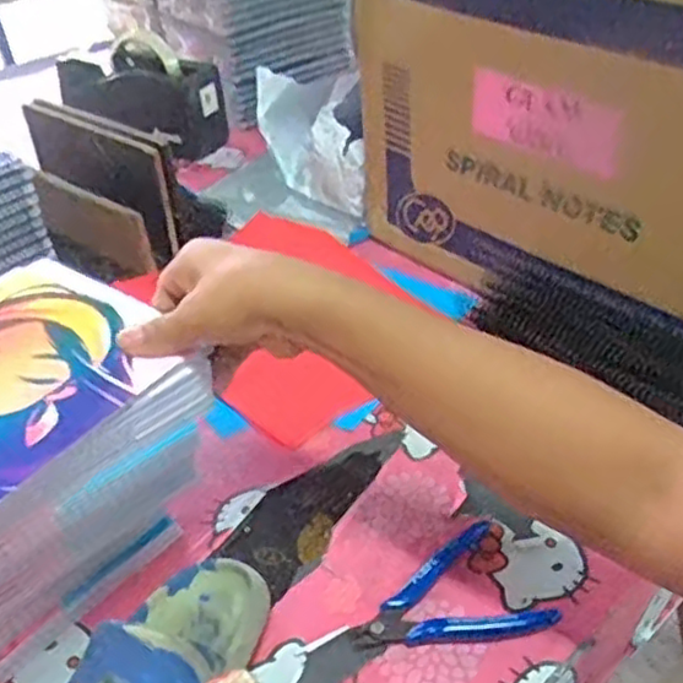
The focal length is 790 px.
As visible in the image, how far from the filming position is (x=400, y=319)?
15.49 inches

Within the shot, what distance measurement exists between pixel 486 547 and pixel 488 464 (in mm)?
136

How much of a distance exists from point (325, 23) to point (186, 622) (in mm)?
769

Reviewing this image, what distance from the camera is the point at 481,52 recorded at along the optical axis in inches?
25.35

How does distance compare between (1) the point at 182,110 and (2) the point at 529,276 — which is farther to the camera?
(1) the point at 182,110

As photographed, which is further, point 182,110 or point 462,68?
point 182,110

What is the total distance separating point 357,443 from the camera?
613 mm

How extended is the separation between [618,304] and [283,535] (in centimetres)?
32.0

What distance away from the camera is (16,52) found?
190.8 centimetres

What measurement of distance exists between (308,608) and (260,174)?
2.292 feet

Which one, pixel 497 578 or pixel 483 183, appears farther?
pixel 483 183

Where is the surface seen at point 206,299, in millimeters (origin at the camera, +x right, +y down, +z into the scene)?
(-69, -20, 427)

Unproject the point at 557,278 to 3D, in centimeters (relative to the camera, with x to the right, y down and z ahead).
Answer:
(18.2, -5.1, 66.9)

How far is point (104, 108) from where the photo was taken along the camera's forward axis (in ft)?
3.447

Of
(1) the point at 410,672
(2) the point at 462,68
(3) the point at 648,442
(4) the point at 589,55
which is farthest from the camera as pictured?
(2) the point at 462,68

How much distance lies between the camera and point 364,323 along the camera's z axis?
1.312ft

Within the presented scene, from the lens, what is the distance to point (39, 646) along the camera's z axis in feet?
1.537

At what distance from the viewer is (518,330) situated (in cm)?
68.5

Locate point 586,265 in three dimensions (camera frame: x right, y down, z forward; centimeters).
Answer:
(20.7, -6.2, 66.9)

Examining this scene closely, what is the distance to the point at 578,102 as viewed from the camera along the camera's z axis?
592 mm

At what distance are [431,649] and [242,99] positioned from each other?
2.733 feet

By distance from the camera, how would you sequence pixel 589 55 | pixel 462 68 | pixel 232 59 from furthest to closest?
pixel 232 59, pixel 462 68, pixel 589 55

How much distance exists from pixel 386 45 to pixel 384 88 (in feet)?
0.122
